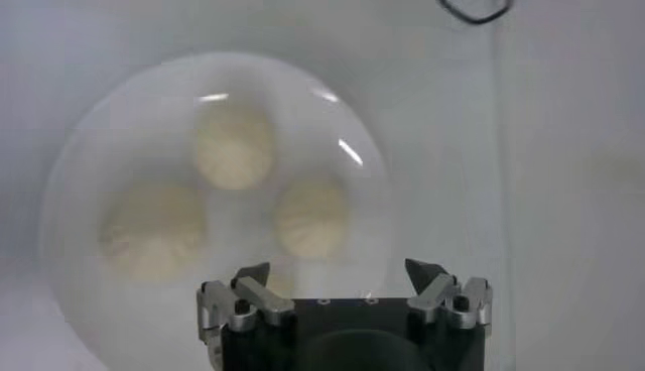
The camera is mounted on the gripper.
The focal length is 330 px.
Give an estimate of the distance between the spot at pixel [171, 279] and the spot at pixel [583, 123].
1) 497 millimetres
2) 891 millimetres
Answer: 1
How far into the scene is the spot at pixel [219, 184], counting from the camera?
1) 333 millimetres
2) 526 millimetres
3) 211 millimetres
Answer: 1
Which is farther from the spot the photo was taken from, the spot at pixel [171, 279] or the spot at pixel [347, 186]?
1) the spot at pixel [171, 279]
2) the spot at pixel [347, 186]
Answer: 2
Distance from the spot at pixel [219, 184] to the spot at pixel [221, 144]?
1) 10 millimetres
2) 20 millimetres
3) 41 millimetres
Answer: 3
